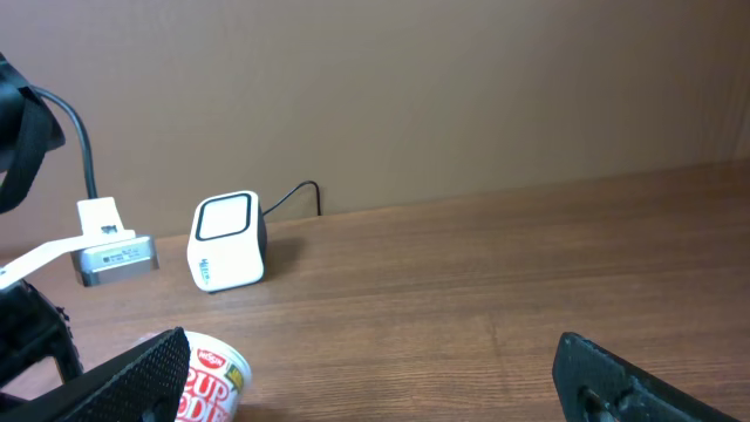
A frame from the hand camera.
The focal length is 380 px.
**Question:** Left/right offset of the cup with respect to the end effector? (in cm)
**Answer:** left 9.9 centimetres

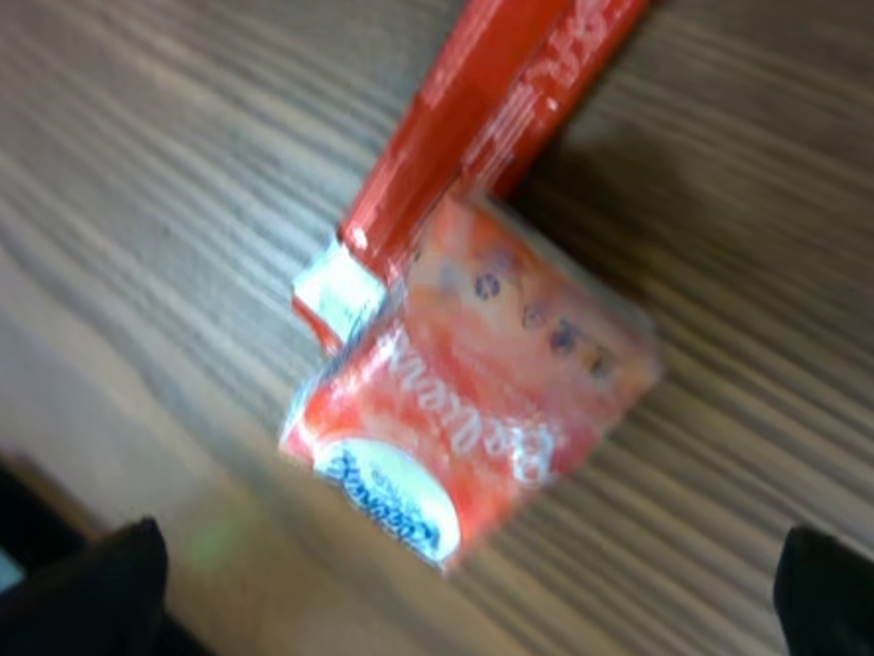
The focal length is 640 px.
**Question:** Left/right offset of the red-orange packet @ x=465, y=402 with respect to the end effector? (in cm)
**Answer:** left 0.1 centimetres

